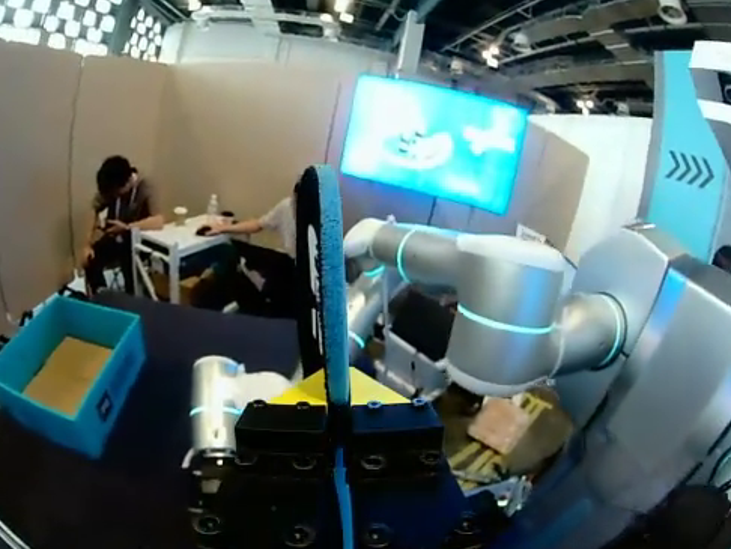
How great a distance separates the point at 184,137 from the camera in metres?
1.983

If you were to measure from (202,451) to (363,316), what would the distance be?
0.405 meters

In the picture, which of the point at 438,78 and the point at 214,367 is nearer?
the point at 214,367

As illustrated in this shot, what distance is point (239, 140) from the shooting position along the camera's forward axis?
199.7cm

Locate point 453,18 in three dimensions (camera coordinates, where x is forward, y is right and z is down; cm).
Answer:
(519.3, 211.9, -559.4)

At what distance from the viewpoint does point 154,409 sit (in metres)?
0.569

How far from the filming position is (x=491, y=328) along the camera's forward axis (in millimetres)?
322

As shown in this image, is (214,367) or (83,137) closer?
(214,367)

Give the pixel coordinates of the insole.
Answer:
(327, 288)

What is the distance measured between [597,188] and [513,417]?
212.4 centimetres

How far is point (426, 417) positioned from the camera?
82 mm

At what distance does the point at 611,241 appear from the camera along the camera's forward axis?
0.410m

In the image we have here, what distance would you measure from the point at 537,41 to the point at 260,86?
651.2 centimetres

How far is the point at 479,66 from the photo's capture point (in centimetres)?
645.8

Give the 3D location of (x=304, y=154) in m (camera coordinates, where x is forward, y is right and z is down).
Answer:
(2.045, -0.413, -0.824)

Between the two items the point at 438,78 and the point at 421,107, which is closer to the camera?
the point at 421,107

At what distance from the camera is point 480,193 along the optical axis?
1731mm

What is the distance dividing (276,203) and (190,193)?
72.3cm
